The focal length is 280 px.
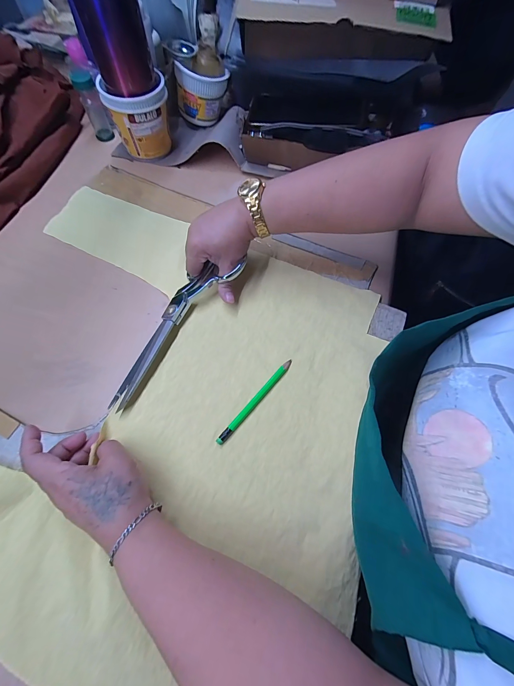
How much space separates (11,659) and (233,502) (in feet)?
0.672

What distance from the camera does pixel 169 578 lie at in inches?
7.34

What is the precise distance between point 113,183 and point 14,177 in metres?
0.126

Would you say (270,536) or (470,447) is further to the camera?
(270,536)

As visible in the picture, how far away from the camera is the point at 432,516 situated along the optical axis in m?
0.158

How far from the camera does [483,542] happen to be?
137 millimetres

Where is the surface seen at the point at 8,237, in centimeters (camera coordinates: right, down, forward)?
(-35.6, -15.1, 39.8)

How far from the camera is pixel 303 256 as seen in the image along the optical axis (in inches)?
15.43

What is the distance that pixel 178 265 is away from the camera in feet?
1.222

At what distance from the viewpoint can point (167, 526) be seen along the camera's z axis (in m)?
0.221

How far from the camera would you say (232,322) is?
0.349 metres

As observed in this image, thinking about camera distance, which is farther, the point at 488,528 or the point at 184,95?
the point at 184,95

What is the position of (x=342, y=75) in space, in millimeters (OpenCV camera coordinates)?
(125, -390, 405)

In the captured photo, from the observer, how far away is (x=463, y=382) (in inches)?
7.15

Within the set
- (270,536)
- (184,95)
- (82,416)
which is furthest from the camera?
(184,95)

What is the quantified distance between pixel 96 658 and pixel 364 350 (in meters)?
0.366

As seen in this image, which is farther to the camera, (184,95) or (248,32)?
(184,95)

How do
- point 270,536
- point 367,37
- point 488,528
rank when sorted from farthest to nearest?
point 367,37, point 270,536, point 488,528

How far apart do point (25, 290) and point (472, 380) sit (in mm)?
483

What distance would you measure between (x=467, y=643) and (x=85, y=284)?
452 mm

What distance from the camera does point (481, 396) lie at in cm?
17.4

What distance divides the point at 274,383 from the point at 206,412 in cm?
8.3

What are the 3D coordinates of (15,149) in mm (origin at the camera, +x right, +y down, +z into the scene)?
(-347, -278, 399)
